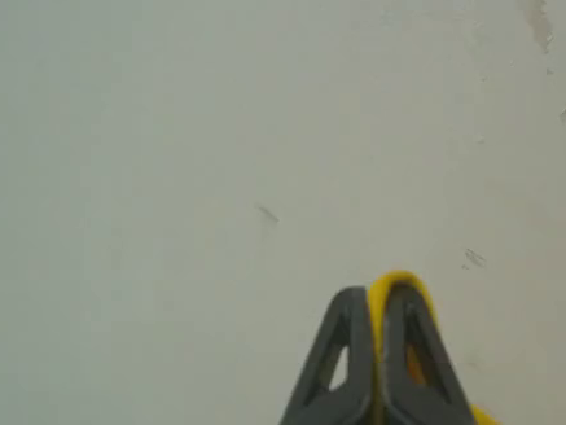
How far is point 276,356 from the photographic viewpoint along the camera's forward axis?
37.6cm

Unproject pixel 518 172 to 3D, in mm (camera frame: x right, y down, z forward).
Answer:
(137, -23, 361)

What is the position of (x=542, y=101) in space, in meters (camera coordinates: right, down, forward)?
(0.145, -0.063, 0.344)

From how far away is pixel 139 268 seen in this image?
35.8 cm

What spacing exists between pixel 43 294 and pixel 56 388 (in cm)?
5.5

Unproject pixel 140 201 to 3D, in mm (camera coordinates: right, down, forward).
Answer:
(-71, -6, 345)

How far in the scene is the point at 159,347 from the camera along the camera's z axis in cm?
37.3

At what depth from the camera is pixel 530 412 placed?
403mm

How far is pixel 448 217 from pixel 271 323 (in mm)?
118

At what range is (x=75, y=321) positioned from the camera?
0.367 m

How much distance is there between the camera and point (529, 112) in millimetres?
347

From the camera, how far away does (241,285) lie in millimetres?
362

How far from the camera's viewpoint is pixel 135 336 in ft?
1.216

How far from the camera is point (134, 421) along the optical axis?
0.382 m
